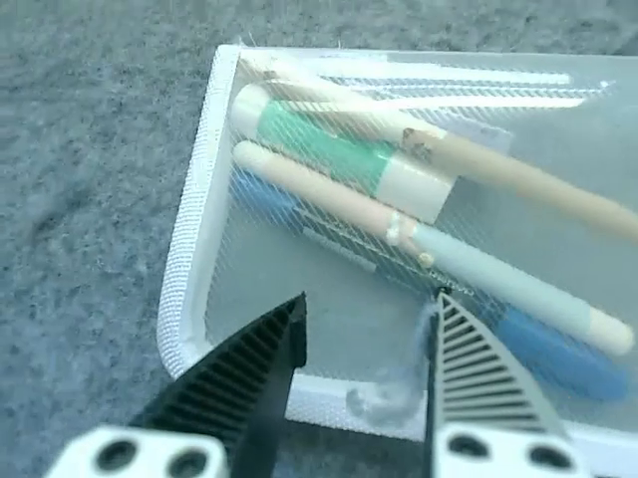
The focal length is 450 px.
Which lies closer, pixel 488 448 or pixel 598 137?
pixel 488 448

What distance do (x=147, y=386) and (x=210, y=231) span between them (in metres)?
0.058

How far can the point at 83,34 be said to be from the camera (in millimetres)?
201

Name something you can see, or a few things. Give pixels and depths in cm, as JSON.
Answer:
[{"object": "beige pen", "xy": [488, 164], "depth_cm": 14.5}, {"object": "pale blue pen", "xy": [498, 284], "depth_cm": 13.7}, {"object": "green-banded marker", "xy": [334, 150], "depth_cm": 15.0}]

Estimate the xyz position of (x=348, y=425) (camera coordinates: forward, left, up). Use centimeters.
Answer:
(14.0, -0.9, -5.8)

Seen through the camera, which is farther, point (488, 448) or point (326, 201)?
point (326, 201)

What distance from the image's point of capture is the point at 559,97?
0.543 ft

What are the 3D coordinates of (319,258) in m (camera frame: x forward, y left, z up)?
(0.158, 0.000, -0.007)

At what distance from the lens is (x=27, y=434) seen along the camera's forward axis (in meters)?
0.157

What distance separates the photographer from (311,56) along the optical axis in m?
0.176

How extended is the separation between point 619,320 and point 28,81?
245 millimetres

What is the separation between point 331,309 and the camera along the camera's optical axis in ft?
0.506

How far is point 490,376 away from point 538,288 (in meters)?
0.054

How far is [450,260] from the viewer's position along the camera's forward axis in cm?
14.0

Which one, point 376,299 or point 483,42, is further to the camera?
point 483,42

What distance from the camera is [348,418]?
0.459 ft

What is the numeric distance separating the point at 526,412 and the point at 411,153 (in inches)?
3.47

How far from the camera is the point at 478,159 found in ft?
0.476
